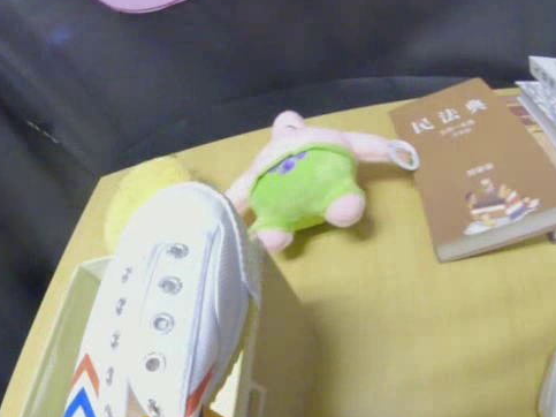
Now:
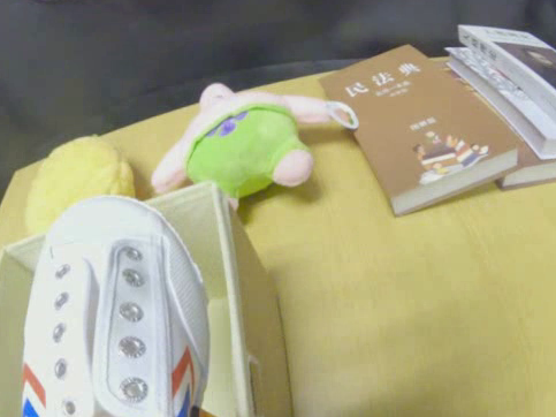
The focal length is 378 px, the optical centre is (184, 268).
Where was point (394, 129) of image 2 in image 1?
[451, 173]
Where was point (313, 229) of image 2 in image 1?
[360, 267]
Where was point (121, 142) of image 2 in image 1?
[197, 163]
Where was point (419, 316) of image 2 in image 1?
[441, 363]
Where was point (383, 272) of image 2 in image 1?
[418, 316]
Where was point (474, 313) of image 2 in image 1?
[494, 368]
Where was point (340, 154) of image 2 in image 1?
[398, 193]
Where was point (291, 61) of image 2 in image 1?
[366, 84]
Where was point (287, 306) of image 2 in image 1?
[323, 339]
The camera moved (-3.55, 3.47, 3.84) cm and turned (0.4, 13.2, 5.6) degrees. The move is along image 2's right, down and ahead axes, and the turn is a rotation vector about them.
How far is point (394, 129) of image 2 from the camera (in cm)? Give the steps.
Match in image 1: (451, 173)
Lens distortion: too large to triangulate
Depth by eye ~ 35.8 cm
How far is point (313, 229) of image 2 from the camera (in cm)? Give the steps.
Match in image 1: (360, 267)
Lens distortion: too large to triangulate
Depth by eye ~ 38.8 cm
